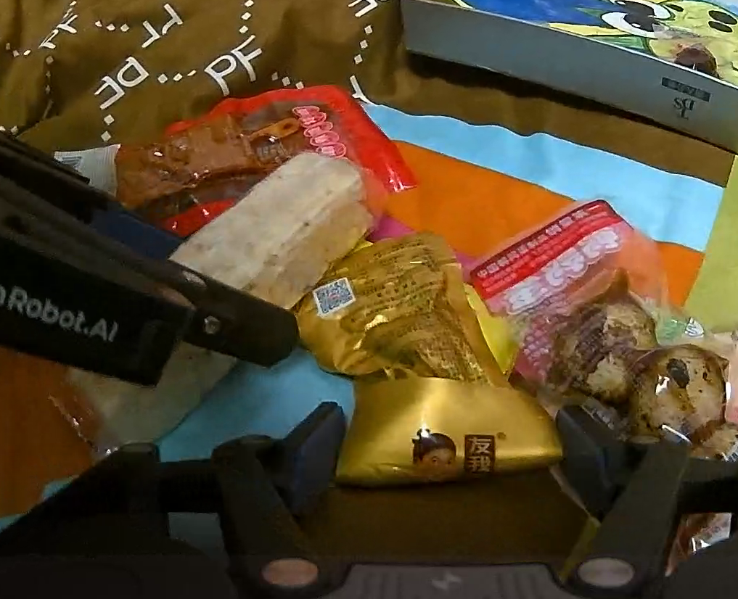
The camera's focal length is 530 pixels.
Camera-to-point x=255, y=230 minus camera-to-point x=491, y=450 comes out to 1.3in.
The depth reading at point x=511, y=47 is 9.5in.
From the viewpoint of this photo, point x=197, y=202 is 8.1in away.
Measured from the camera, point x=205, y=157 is 8.3in away.
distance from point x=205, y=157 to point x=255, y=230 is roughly 2.5in
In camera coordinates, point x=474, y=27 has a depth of 9.7in.
